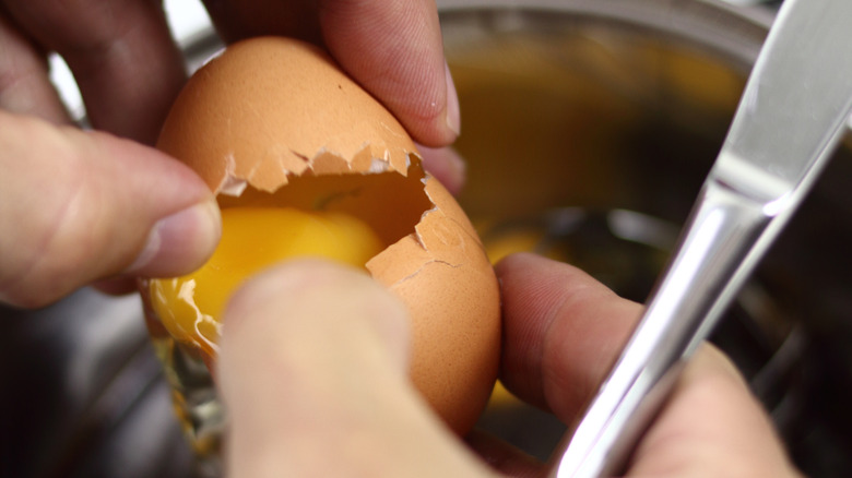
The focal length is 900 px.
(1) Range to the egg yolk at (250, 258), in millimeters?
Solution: 112 millimeters
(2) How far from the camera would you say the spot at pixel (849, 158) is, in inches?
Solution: 5.3 inches
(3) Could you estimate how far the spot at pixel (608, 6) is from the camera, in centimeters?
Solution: 14.9 centimeters
